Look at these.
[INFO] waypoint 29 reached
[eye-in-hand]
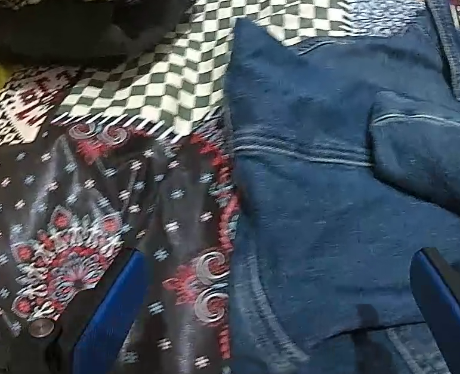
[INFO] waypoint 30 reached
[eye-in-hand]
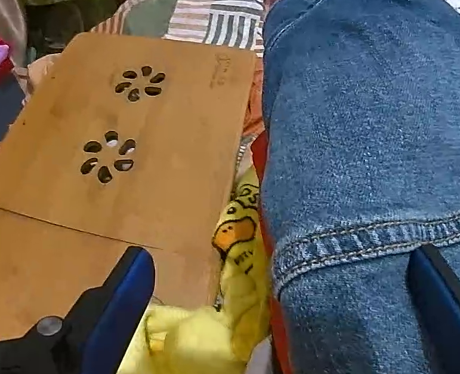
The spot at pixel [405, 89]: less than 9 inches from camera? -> Yes
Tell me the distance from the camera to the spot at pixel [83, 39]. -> Looks like 24 inches.
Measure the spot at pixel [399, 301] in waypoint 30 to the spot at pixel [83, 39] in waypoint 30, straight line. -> It comes to 26 inches.
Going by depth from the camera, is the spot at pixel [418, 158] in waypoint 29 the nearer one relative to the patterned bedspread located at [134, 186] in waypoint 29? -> Yes
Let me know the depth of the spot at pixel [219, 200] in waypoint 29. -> About 9 inches.
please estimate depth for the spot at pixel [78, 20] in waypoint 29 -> That's 10 inches.
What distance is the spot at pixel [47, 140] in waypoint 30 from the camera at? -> Depth: 18 inches.
